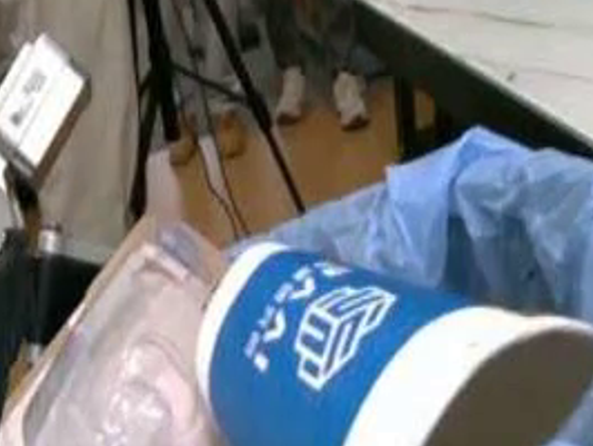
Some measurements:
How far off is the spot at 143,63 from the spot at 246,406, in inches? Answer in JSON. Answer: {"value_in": 55.8}
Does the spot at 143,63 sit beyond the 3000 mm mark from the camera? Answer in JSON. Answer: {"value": false}
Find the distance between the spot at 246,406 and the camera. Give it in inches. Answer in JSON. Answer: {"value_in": 7.5}
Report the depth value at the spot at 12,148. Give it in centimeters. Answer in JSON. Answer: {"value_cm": 28.1}
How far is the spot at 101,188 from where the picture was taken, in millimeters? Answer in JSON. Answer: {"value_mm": 1230}
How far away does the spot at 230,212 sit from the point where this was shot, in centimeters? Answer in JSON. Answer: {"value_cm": 215.0}
